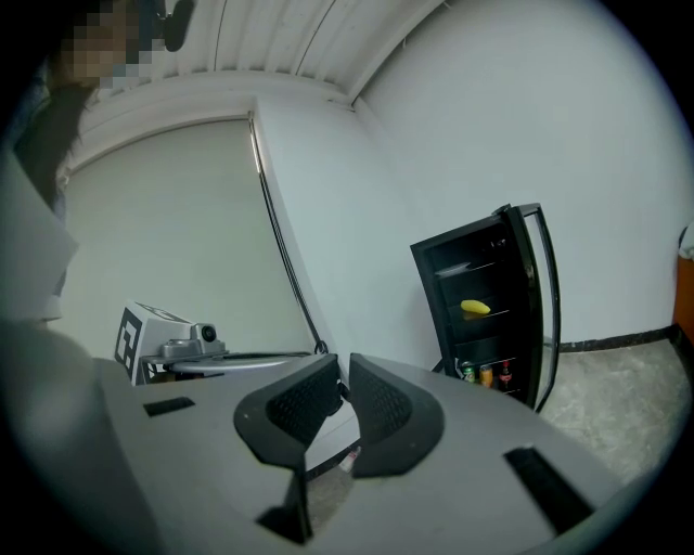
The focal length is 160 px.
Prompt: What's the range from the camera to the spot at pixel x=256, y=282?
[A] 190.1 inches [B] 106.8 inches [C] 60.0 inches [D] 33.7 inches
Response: D

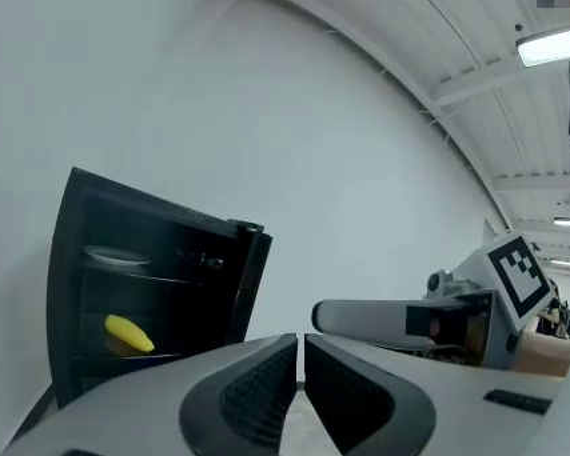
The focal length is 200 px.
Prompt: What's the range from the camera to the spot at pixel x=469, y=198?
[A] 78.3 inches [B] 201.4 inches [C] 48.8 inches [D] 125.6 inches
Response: A

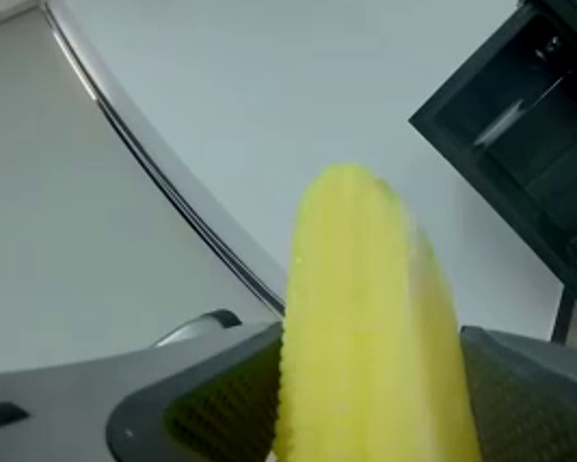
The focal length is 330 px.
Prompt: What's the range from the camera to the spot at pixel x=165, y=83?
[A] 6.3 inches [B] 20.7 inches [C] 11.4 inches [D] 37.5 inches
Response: D

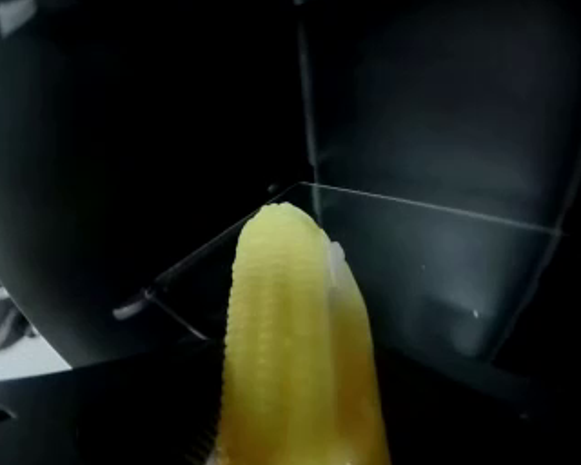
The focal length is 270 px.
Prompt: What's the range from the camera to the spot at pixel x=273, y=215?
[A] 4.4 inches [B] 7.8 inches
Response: A

